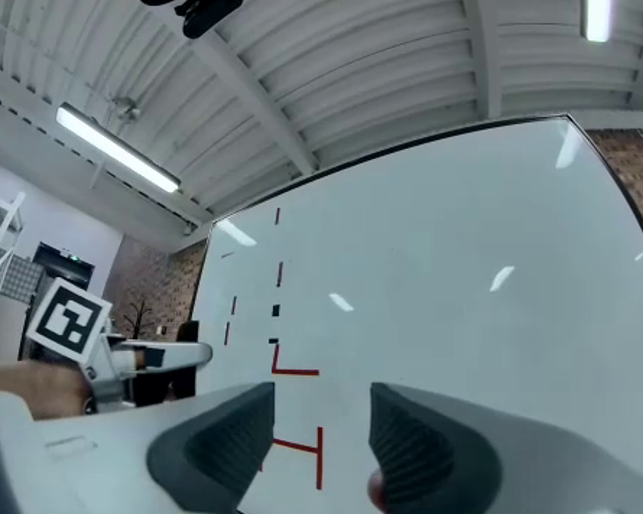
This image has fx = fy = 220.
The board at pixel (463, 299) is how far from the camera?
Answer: 31.5cm.
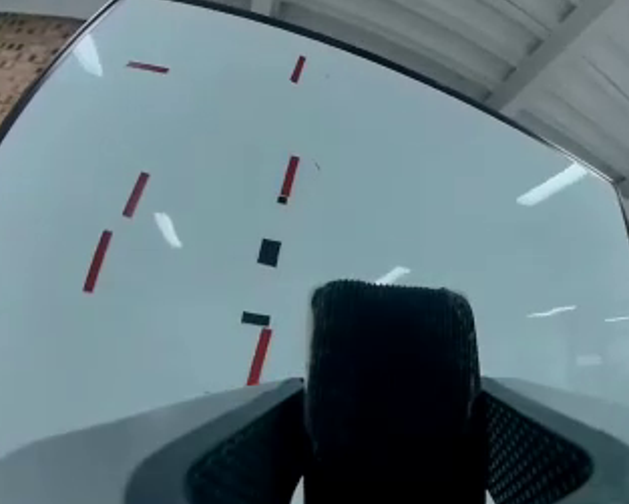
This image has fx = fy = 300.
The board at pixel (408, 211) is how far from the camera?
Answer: 37.8cm.
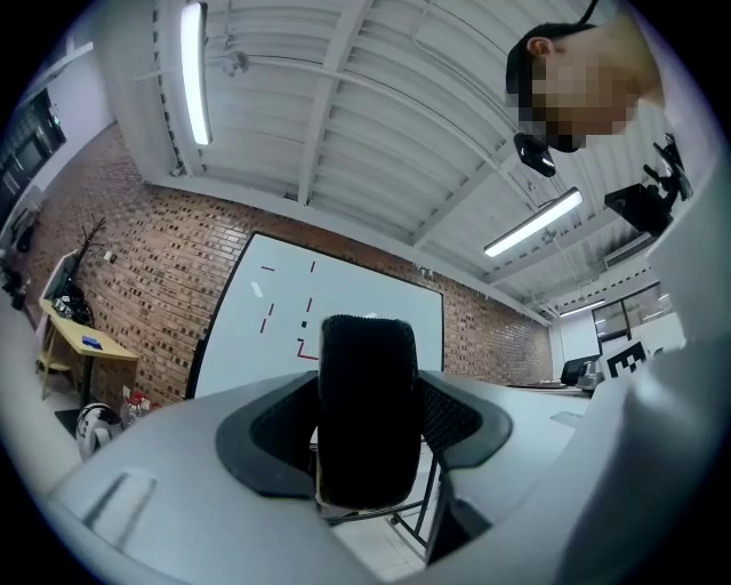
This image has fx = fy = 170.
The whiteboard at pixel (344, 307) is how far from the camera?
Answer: 82.7cm.
